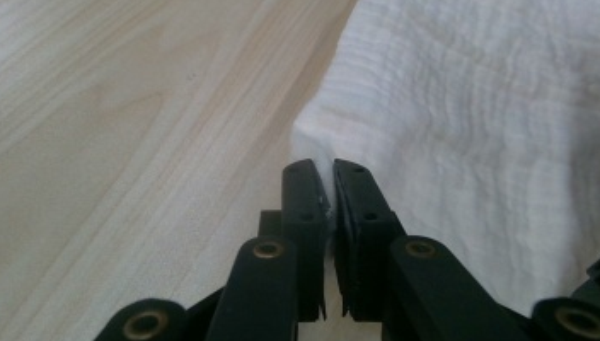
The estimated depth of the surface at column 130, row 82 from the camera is 5.6 inches.
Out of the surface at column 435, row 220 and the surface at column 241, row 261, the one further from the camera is the surface at column 435, row 220.
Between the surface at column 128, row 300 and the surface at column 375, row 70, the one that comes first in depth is the surface at column 128, row 300.
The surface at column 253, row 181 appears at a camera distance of 5.3 inches.
